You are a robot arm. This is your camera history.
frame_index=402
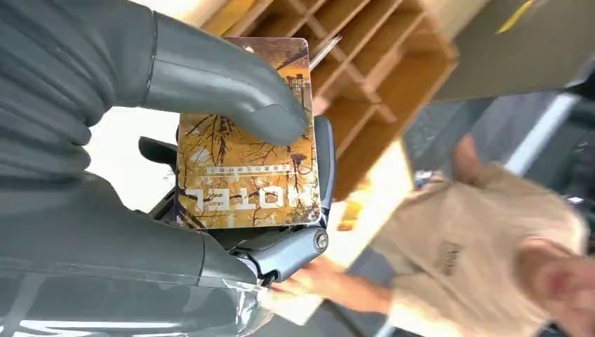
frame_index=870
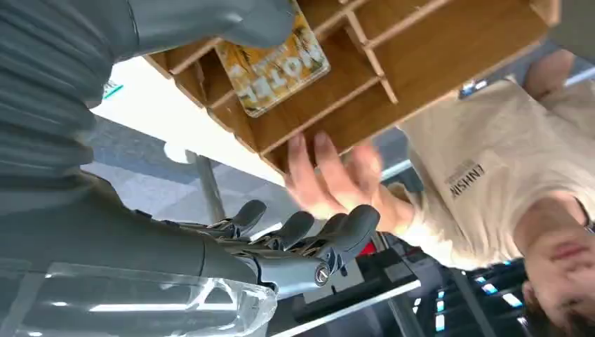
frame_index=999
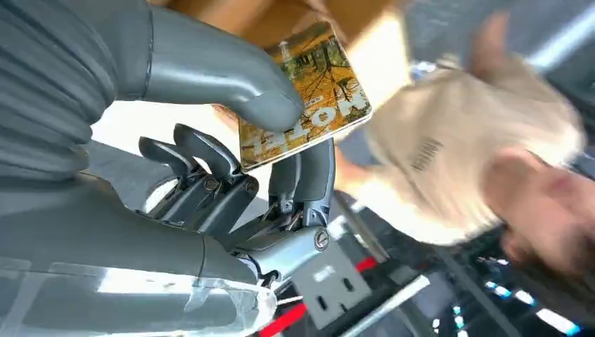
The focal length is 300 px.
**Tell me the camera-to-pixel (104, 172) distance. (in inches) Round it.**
Approx. 53 inches.

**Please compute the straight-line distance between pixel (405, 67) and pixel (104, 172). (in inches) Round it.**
Approx. 53 inches.

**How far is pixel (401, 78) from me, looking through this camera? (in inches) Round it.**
Approx. 21 inches.

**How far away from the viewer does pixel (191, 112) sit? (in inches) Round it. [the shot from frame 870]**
Approx. 13 inches.

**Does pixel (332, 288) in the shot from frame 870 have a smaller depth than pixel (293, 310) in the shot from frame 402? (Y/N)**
N.

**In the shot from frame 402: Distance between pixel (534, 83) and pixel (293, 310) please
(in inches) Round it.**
Approx. 19 inches.

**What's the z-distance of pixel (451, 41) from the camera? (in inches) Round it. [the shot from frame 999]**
Approx. 20 inches.

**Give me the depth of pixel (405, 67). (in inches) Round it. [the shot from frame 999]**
Approx. 20 inches.

